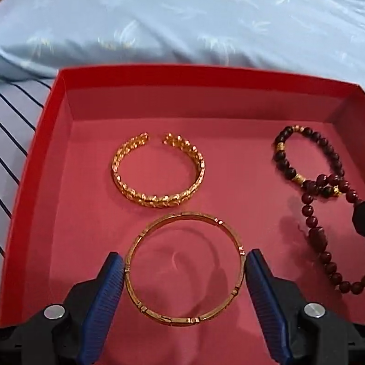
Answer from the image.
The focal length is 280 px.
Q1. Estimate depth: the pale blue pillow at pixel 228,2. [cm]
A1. The pale blue pillow at pixel 228,2 sits 29.8 cm from the camera.

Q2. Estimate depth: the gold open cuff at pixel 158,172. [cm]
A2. The gold open cuff at pixel 158,172 sits 18.2 cm from the camera.

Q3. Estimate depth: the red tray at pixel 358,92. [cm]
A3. The red tray at pixel 358,92 sits 20.0 cm from the camera.

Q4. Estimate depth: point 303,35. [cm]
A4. Point 303,35 sits 27.5 cm from the camera.

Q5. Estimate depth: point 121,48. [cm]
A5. Point 121,48 sits 22.0 cm from the camera.

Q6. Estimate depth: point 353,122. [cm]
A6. Point 353,122 sits 21.0 cm from the camera.

